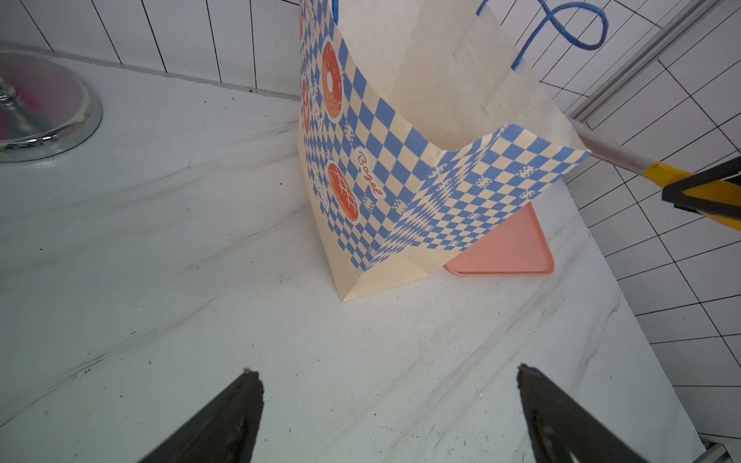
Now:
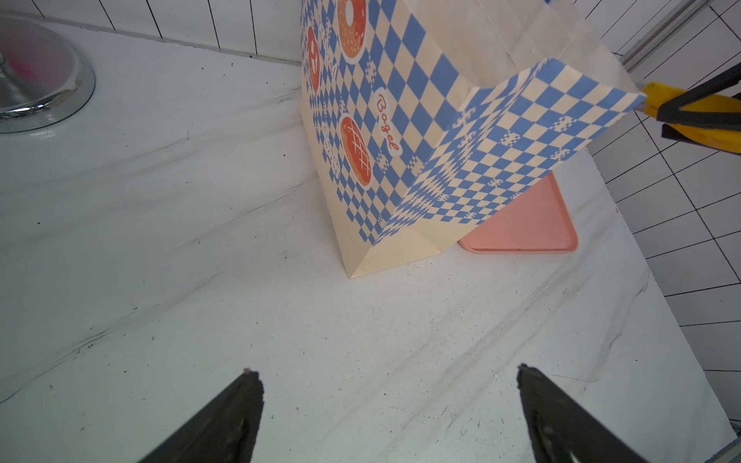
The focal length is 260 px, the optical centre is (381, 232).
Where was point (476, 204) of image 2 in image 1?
[458, 233]
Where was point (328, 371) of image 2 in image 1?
[320, 392]
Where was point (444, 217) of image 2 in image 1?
[430, 244]
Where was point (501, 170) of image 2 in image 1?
[478, 206]
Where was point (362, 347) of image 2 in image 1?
[353, 368]
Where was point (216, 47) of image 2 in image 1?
[218, 82]
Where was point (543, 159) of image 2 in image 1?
[513, 198]
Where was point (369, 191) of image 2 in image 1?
[358, 226]
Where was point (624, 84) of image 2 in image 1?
[574, 142]
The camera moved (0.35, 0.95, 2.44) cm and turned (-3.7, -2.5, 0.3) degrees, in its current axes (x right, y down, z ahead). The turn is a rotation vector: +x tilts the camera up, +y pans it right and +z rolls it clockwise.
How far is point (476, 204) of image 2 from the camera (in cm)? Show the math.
Match in image 1: (458, 233)
Lens distortion: small
With the camera's turn undone = (458, 233) rotated by (3.7, 2.5, -0.3) degrees = (471, 216)
Disparity in y = 216 - 204 = 12 px
Pixels from centre = 216 - 232 = -16 px
Depth = (focal length · move down - pixels from centre · move ahead) / disparity = (260 · 0.95 - (-16) · 2.44) / 12 = (247 - (-39.04)) / 12 = 286.04 / 12 = 23.8 cm
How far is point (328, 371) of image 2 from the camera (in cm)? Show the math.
Match in image 1: (320, 392)
Lens distortion: small, but non-square pixels can throw off triangulation
Depth by eye ≈ 29.5 cm
